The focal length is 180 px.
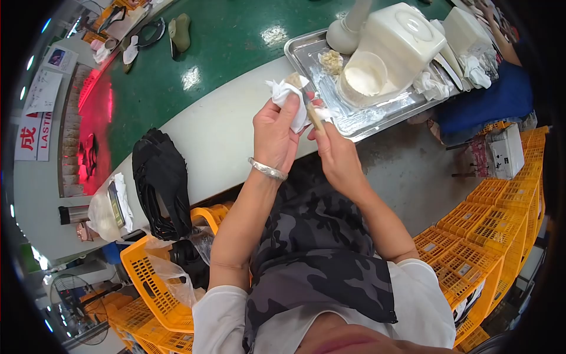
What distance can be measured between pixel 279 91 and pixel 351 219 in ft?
1.22

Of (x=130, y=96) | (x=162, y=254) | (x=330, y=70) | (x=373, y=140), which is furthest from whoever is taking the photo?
(x=373, y=140)

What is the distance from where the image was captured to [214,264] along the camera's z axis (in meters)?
0.28

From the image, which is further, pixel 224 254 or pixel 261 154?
pixel 224 254

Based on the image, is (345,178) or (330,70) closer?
(345,178)

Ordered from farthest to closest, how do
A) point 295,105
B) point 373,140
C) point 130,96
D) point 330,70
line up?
point 373,140
point 130,96
point 330,70
point 295,105

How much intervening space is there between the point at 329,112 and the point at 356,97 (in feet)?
0.35

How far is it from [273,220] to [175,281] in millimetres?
801

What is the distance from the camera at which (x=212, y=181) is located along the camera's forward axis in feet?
1.31

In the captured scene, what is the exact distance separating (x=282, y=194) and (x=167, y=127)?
0.38m

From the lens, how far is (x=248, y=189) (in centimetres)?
24.5

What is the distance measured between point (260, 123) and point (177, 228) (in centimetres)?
32.2

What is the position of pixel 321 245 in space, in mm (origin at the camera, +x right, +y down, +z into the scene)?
(88, 154, 367)

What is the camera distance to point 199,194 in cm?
40.4

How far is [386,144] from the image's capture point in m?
1.09

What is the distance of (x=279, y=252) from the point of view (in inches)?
14.85

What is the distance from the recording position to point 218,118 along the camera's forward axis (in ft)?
1.30

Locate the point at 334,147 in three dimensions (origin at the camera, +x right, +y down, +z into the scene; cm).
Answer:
(7.5, -3.8, 24.7)

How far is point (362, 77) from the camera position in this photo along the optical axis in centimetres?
30.6

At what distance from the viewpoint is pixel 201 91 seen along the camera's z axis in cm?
46.1

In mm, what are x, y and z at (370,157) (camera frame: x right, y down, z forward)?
(593, -109, 1101)

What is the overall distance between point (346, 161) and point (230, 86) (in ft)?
1.06
